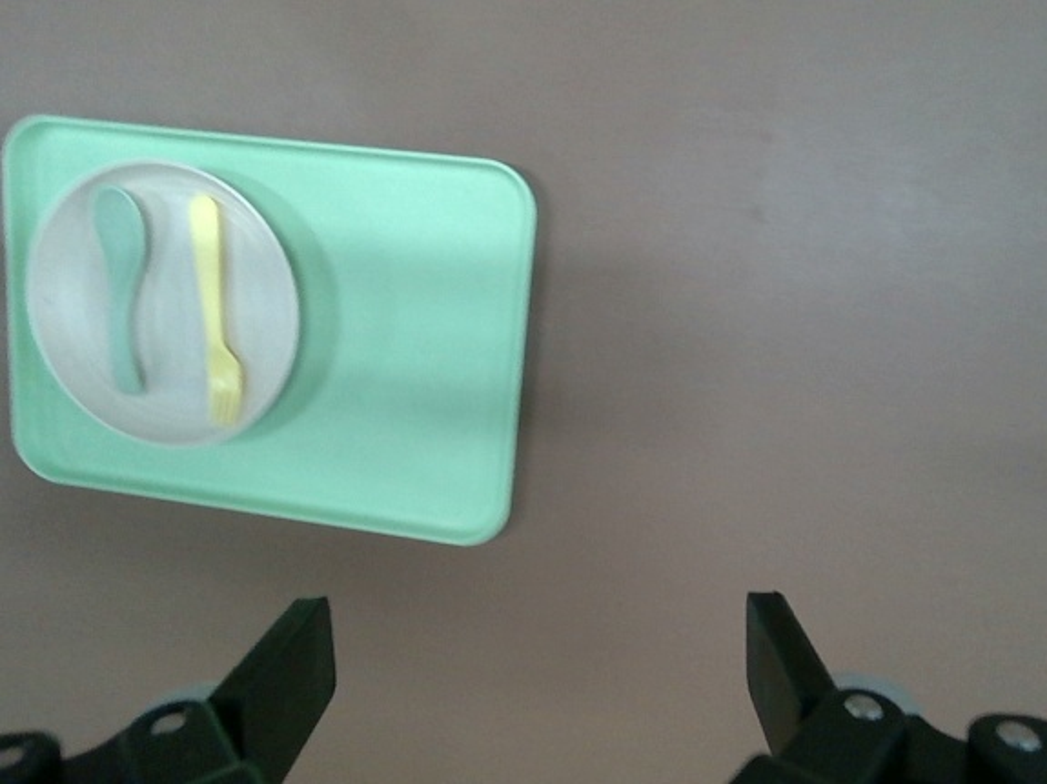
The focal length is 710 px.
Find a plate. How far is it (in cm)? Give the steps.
Pixel: (66, 297)
Edges: (162, 162), (162, 442)
Apparent size = 442 - 162 = 280 px
Actual size: about 19.8 cm
Depth = focal length * actual size / apparent size = 710 * 19.8 / 280 = 50.2 cm
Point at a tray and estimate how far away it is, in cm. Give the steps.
Pixel: (390, 430)
Edges: (239, 509), (276, 140)
Apparent size = sqrt((276 - 239)^2 + (509 - 140)^2) = 371 px
Actual size: about 26.8 cm
Depth = focal length * actual size / apparent size = 710 * 26.8 / 371 = 51.3 cm
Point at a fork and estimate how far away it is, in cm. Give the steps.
Pixel: (224, 370)
Edges: (205, 194), (229, 424)
Apparent size = sqrt((229 - 205)^2 + (424 - 194)^2) = 231 px
Actual size: about 16.0 cm
Depth = focal length * actual size / apparent size = 710 * 16.0 / 231 = 49.2 cm
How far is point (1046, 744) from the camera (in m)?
0.092
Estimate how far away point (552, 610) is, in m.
0.507
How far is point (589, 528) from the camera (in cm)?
49.4
